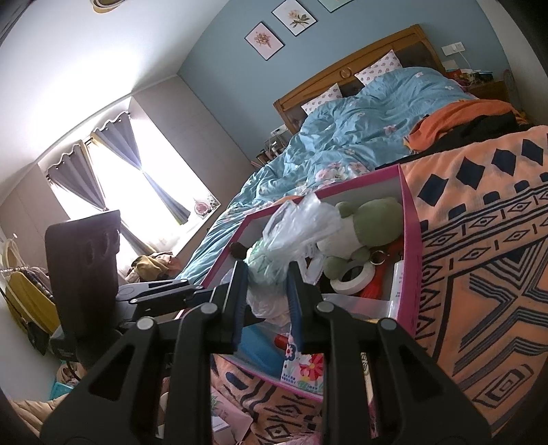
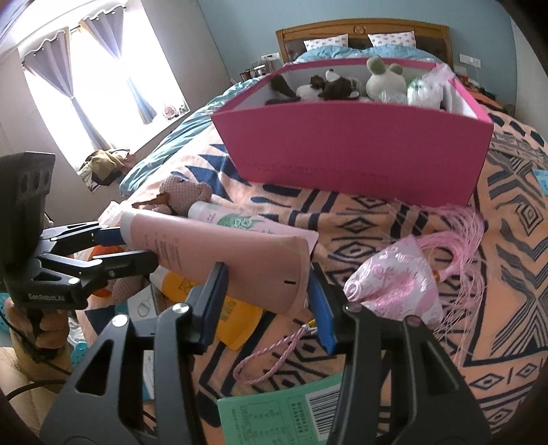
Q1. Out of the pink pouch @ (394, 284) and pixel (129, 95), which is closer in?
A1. the pink pouch @ (394, 284)

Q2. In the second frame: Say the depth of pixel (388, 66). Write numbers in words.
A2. twenty-four centimetres

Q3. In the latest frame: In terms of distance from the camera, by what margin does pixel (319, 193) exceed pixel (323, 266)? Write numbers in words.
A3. six centimetres

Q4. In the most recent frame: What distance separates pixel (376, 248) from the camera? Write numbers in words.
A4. sixteen centimetres

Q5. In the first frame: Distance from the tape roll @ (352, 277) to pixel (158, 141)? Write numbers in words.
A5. two hundred seventy centimetres

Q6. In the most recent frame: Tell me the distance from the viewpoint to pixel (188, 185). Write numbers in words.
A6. twenty-five centimetres

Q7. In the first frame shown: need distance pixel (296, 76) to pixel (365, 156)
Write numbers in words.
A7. one hundred sixty-one centimetres

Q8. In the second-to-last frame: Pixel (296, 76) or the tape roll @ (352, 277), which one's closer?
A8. the tape roll @ (352, 277)

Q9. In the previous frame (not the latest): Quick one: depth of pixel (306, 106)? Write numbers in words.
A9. one hundred eighty-three centimetres

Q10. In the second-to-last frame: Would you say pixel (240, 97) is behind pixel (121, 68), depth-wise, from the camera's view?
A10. yes

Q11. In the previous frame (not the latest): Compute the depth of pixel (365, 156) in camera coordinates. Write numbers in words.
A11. seventy-three centimetres

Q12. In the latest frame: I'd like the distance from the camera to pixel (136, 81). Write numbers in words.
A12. one hundred sixty-seven centimetres

